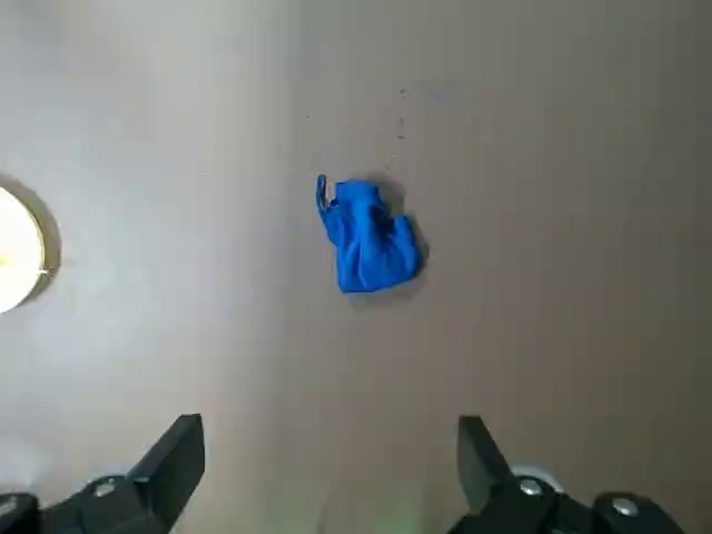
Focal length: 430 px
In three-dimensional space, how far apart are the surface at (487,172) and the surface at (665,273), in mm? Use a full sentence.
The surface at (665,273) lies at a distance from the surface at (487,172) of about 278 millimeters.
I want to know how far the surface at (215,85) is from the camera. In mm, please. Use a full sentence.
The surface at (215,85) lies at roughly 537 millimeters from the camera.
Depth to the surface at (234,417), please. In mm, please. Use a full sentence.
In this image, the depth of the surface at (234,417) is roughly 610 millimeters.
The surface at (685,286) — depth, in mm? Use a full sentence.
Looking through the camera, the surface at (685,286) is about 574 millimeters away.
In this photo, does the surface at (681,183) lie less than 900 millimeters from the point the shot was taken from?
Yes
